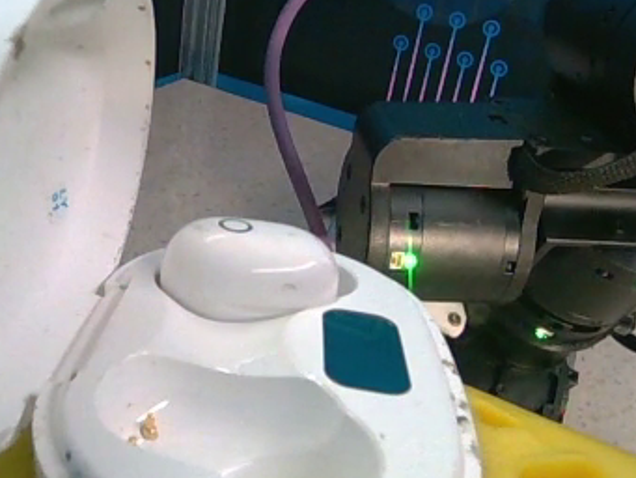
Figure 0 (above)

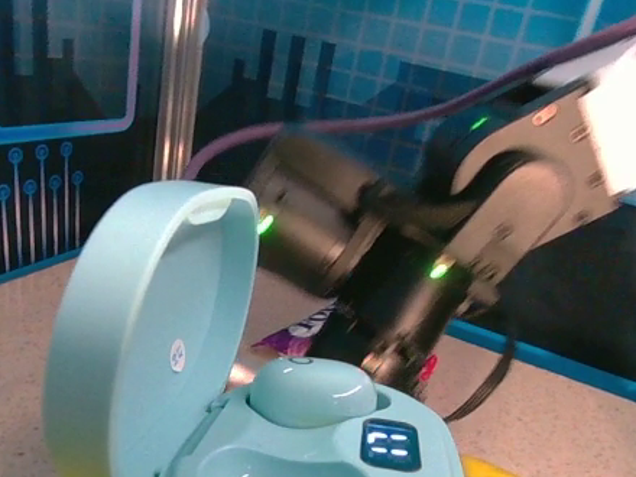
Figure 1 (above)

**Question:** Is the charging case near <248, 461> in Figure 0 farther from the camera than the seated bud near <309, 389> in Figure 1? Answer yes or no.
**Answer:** no

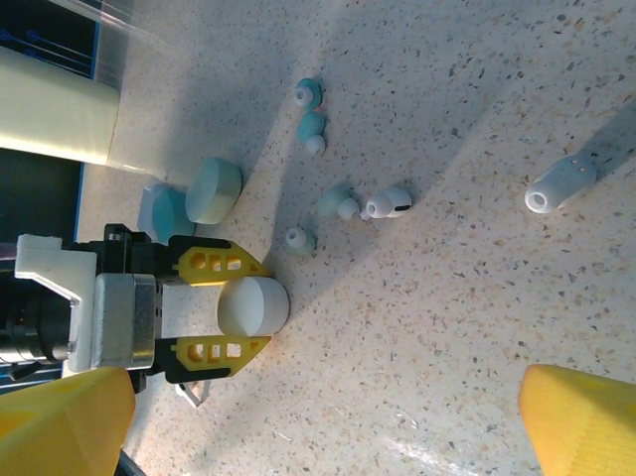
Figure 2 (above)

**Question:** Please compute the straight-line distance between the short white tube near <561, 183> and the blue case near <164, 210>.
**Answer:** 0.320 meters

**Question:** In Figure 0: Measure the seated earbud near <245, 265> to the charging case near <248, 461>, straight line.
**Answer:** 0.023 meters

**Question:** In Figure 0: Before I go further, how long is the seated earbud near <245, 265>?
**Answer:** 0.020 meters

